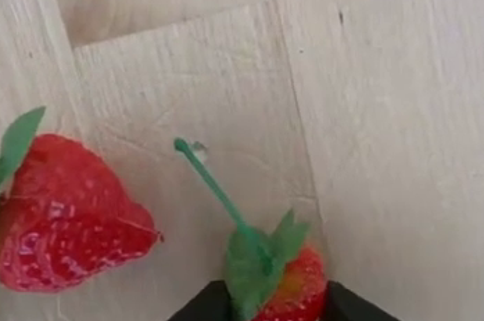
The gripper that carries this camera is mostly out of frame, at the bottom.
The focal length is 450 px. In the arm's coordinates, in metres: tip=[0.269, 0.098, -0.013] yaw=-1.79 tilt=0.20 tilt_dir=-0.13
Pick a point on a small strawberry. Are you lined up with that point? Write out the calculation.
Small strawberry: pixel (276, 296)
Spot straight below the gripper: (278, 302)
Offset right in the image ≈ -0.002 m
Offset up in the image ≈ 0.007 m
Image right, in the arm's axes = (cos(yaw), sin(yaw)) = (cos(-1.79), sin(-1.79)) = (-0.217, -0.976)
Image up, in the arm's axes = (-sin(yaw), cos(yaw)) = (0.976, -0.217)
Move = offset right × image right + offset up × image up = -0.002 × (-0.217, -0.976) + 0.007 × (0.976, -0.217) = (0.007, 0.000) m
New position = tip + move = (0.269, 0.098) + (0.007, 0.000) = (0.276, 0.098) m
Distance to move = √(0.007² + 0.000²) = 0.007 m
Lined up (within 0.02 m)? 0.007 < 0.02, so yes
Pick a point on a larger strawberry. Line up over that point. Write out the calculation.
Larger strawberry: pixel (64, 222)
Spot straight below the gripper: (278, 302)
Offset right in the image ≈ -0.041 m
Offset up in the image ≈ 0.024 m
Image right, in the arm's axes = (cos(yaw), sin(yaw)) = (cos(-1.79), sin(-1.79)) = (-0.217, -0.976)
Image up, in the arm's axes = (-sin(yaw), cos(yaw)) = (0.976, -0.217)
Move = offset right × image right + offset up × image up = -0.041 × (-0.217, -0.976) + 0.024 × (0.976, -0.217) = (0.032, 0.035) m
New position = tip + move = (0.269, 0.098) + (0.032, 0.035) = (0.301, 0.133) m
Distance to move = √(0.032² + 0.035²) = 0.047 m
Lined up before the move (within 0.02 m)? 0.047 ≥ 0.02, so no
